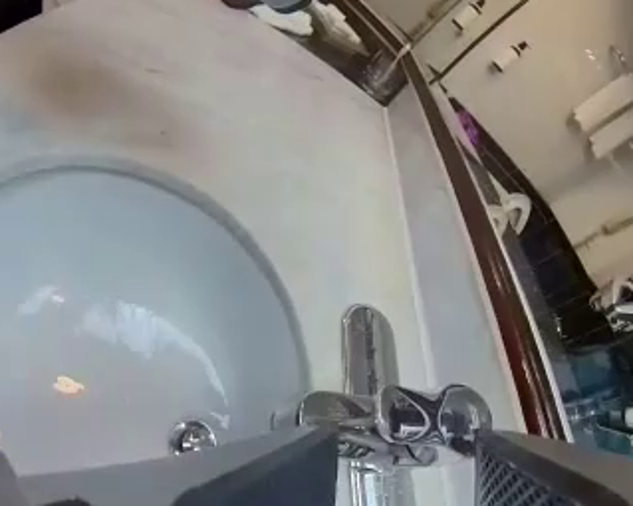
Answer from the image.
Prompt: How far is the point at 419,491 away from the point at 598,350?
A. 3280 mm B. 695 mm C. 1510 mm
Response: B. 695 mm

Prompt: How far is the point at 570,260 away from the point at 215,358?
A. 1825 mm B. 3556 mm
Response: A. 1825 mm

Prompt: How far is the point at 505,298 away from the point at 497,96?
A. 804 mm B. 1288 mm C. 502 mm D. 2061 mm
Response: B. 1288 mm

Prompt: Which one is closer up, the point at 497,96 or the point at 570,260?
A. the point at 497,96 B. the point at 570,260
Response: A. the point at 497,96

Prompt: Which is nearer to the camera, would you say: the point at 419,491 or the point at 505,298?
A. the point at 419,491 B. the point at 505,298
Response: A. the point at 419,491

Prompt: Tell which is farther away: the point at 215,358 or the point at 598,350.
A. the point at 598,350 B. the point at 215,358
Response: A. the point at 598,350

